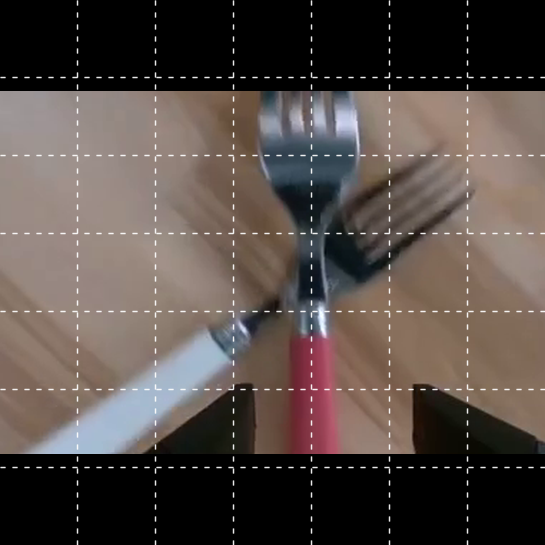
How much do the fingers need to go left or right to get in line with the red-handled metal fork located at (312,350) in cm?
left 0.5 cm
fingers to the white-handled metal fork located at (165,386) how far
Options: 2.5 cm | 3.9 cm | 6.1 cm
6.1 cm
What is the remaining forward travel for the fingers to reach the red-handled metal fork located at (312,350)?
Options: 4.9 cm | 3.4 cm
3.4 cm
